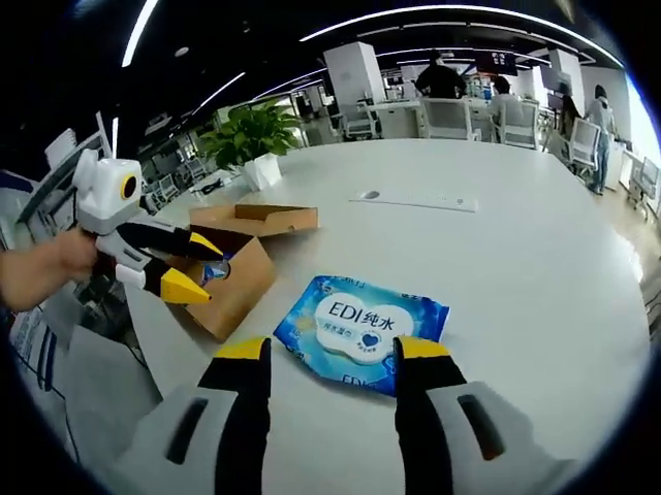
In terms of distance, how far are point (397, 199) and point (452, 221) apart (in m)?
0.148

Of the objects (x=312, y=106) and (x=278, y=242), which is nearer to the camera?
(x=278, y=242)

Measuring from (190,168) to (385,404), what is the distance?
249.68 inches

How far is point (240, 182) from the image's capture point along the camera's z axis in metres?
1.009

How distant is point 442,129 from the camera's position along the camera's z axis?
1.621m

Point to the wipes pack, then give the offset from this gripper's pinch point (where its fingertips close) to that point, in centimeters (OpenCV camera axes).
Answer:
(364, 332), offset (2.2, 3.5, 8.1)

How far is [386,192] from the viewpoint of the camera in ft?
1.673

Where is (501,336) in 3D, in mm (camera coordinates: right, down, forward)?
(199, 109, 180)

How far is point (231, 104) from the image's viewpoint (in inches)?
191.50

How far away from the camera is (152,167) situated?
428.6 cm

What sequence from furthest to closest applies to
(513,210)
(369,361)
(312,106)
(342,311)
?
(312,106), (513,210), (342,311), (369,361)

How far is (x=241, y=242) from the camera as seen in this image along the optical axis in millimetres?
359

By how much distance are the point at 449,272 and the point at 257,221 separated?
44.3 centimetres

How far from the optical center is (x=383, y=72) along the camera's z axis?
4557 mm

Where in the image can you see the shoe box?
(232, 264)

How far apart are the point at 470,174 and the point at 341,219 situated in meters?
0.387

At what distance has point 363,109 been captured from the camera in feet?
9.185

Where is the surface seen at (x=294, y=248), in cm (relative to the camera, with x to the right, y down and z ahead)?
(-7.4, 0.7, 42.7)

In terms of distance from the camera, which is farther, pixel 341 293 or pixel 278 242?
pixel 278 242
